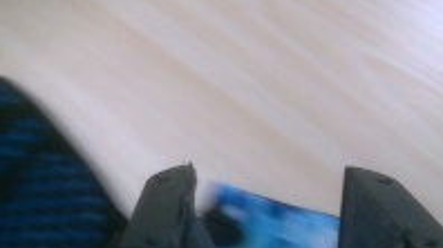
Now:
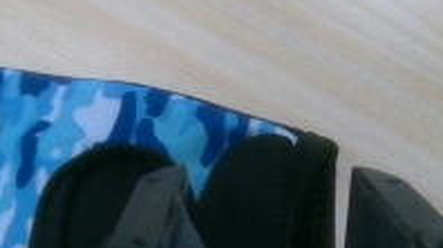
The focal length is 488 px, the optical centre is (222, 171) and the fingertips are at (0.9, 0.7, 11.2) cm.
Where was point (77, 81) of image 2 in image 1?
[310, 214]
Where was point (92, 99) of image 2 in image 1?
[324, 231]
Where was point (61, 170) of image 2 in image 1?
out of view
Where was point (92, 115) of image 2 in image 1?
[324, 243]
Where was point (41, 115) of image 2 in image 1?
[282, 234]
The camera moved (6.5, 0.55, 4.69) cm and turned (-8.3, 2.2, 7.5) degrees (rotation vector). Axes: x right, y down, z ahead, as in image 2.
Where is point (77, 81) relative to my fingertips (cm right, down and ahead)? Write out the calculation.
In image 1: (310, 214)
Lens distortion: small
Corrected for the turn = (310, 214) rotated by (8.3, -2.2, -7.5) degrees = (291, 133)
Shift in x = 291 - 77 = 214 px
Pixels from centre = 291 - 222 = 69 px
Depth = (focal length · move right - pixels from centre · move ahead) / shift = (488 · 6.5 - 69 · 4.69) / 214 = (3172 - 323.61) / 214 = 2848.39 / 214 = 13.3 cm
Right of the camera = (x - centre x) · depth / focal length = (77 - 222) · 13.3 / 488 = -4.0 cm
Down from the camera = (y - centre y) · depth / focal length = (81 - 171) · 13.3 / 488 = -2.5 cm
From the fingertips = (right, down, depth) - fingertips = (-4.0, -2.5, 13.3) - (0.9, 0.7, 11.2) = (-4.9, -3.2, 2.1) cm
If I closed now, would that point be between the fingertips? no
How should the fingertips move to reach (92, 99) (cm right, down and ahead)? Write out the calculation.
In image 1: (324, 231)
Lens distortion: small
Corrected for the turn = (324, 231) rotated by (8.3, -2.2, -7.5) degrees = (306, 148)
Shift in x = 306 - 92 = 214 px
Pixels from centre = 306 - 222 = 84 px
Depth = (focal length · move right - pixels from centre · move ahead) / shift = (488 · 6.5 - 84 · 4.69) / 214 = (3172 - 393.96) / 214 = 2778.04 / 214 = 13.0 cm
Right of the camera = (x - centre x) · depth / focal length = (92 - 222) · 13.0 / 488 = -3.5 cm
Down from the camera = (y - centre y) · depth / focal length = (99 - 171) · 13.0 / 488 = -1.9 cm
From the fingertips = (right, down, depth) - fingertips = (-3.5, -1.9, 13.0) - (0.9, 0.7, 11.2) = (-4.4, -2.6, 1.8) cm
If I closed now, would that point be between the fingertips? no
